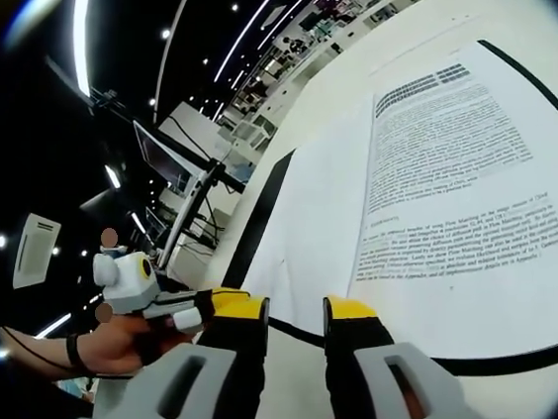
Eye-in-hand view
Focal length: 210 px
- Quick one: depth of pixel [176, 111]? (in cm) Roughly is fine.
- 421 cm.
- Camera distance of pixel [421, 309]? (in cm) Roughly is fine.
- 8 cm.
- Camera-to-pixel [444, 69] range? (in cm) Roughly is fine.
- 14 cm.
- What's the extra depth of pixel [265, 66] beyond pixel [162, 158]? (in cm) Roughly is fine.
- 414 cm.
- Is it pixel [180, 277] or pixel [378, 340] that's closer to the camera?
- Pixel [378, 340].
